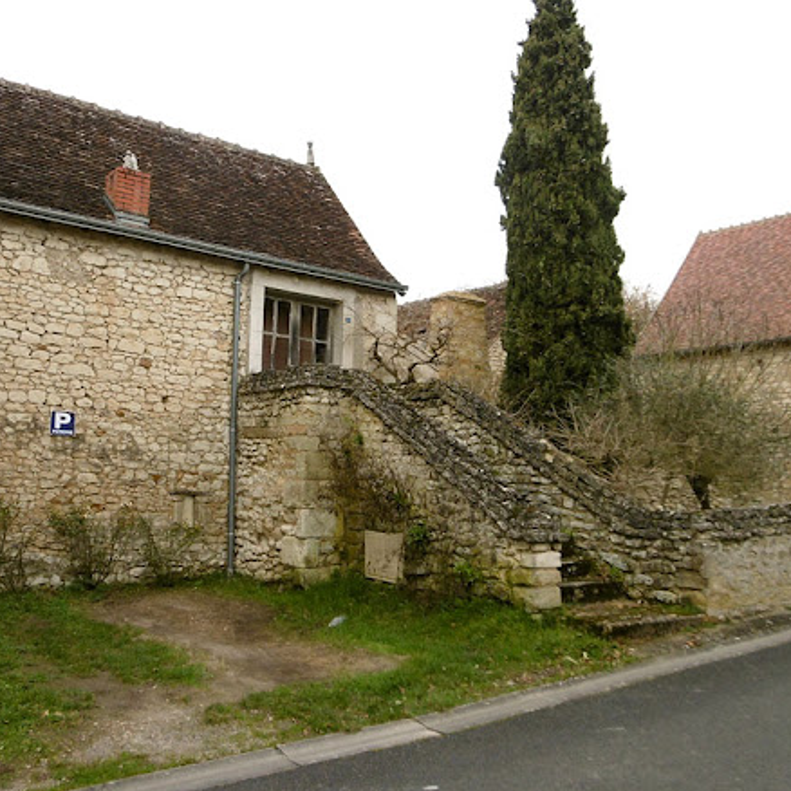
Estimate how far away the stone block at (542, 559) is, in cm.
701.6
